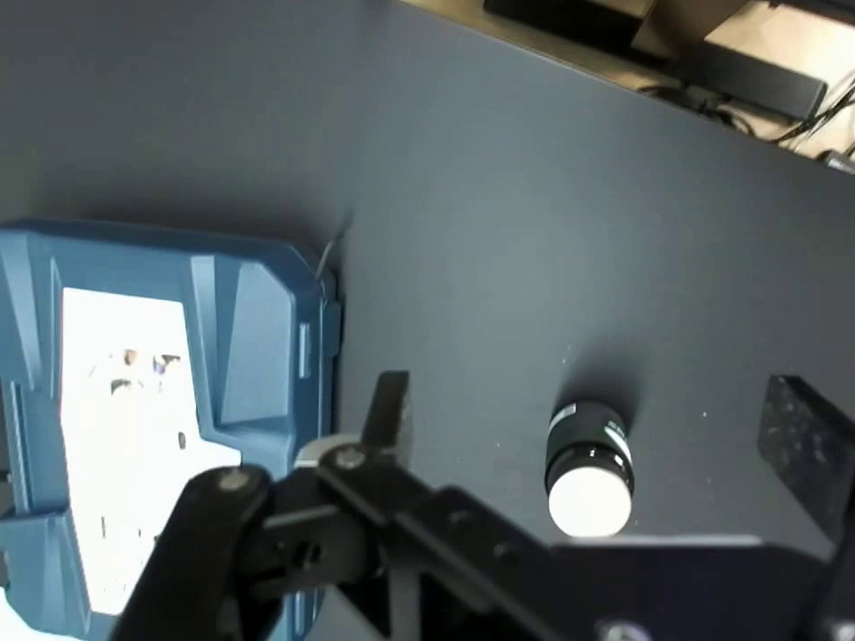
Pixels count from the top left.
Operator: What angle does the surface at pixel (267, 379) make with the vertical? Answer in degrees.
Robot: 88
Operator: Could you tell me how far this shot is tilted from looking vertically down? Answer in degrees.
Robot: 19
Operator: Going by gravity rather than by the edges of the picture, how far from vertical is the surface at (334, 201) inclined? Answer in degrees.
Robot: 90
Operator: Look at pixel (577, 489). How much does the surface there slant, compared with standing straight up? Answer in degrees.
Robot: 87
